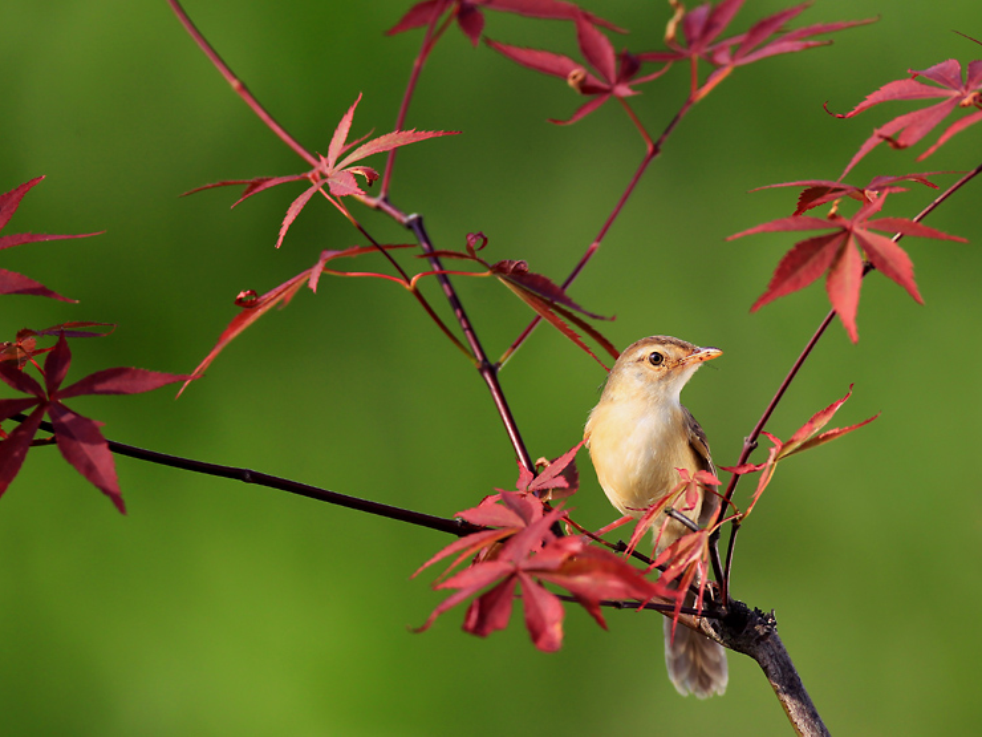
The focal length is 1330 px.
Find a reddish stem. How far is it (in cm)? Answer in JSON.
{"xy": [792, 375], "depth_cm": 46.6}
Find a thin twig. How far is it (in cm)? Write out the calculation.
Pixel: (289, 488)
Edges: (12, 417), (485, 527)
Apparent size = sqrt((485 - 12)**2 + (527 - 417)**2) = 486 px
Physical size ~ 16.1 cm
Distance = focal length * physical size / apparent size = 1330 * 16.1 / 486 = 44.1 cm
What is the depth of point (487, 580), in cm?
38.2
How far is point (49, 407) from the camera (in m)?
0.41
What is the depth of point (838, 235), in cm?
40.1
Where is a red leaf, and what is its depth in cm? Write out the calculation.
Pixel: (332, 167)
Edges: (186, 193), (458, 132)
Apparent size = sqrt((458 - 186)**2 + (193 - 132)**2) = 279 px
Physical size ~ 9.8 cm
Distance = focal length * physical size / apparent size = 1330 * 9.8 / 279 = 46.7 cm
